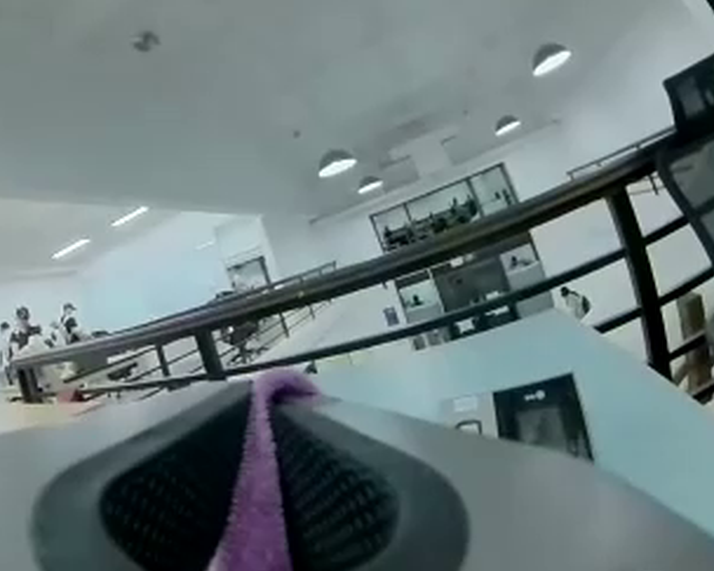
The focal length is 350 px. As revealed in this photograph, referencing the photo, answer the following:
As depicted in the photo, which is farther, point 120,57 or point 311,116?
point 311,116

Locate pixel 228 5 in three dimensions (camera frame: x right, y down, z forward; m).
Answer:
(-1.008, -2.427, 2.332)

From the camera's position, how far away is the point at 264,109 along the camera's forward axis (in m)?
4.03

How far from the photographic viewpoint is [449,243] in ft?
3.34

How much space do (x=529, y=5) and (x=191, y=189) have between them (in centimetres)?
474.9

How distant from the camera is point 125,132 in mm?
2568

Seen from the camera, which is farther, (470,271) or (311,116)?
(470,271)

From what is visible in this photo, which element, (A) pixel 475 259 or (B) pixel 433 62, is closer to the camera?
(B) pixel 433 62

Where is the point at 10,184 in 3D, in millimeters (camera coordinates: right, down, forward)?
(-2443, -612, 1685)

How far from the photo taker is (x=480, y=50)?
4.27 meters

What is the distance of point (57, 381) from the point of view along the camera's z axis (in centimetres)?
171.4

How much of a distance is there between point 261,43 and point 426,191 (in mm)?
4196

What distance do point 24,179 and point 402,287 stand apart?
6.72 metres

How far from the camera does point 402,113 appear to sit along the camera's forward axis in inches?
211.58

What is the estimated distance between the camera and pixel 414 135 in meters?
5.96

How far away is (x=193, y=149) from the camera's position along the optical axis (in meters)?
3.42

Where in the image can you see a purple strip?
(259, 532)

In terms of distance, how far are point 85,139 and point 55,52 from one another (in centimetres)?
83.7
